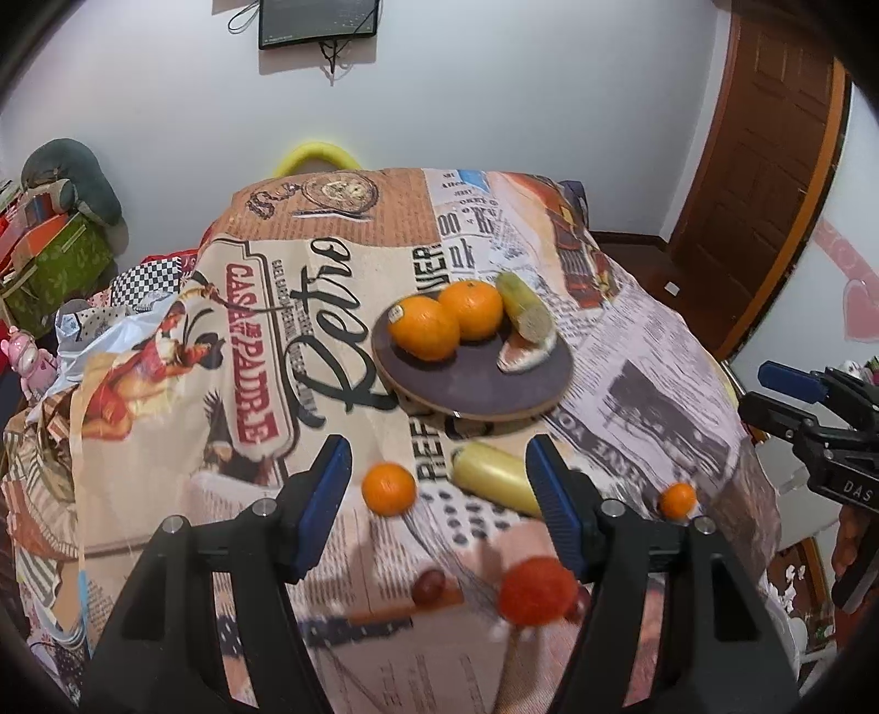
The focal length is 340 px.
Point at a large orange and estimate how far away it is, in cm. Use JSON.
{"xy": [474, 301], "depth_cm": 31.5}
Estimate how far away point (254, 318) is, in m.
0.335
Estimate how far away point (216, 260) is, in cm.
33.8
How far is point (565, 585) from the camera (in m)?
0.153
